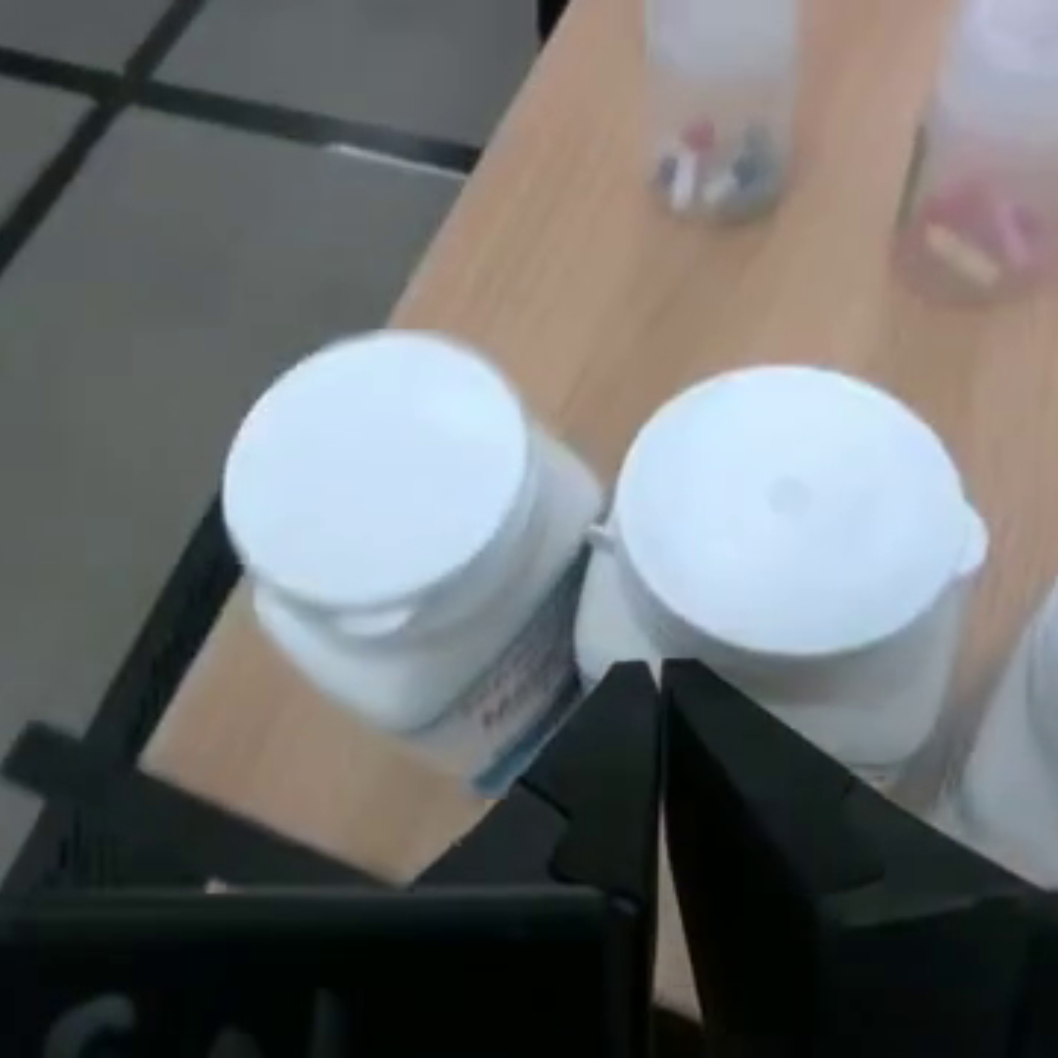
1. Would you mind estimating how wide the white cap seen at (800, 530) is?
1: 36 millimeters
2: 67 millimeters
1: 36 millimeters
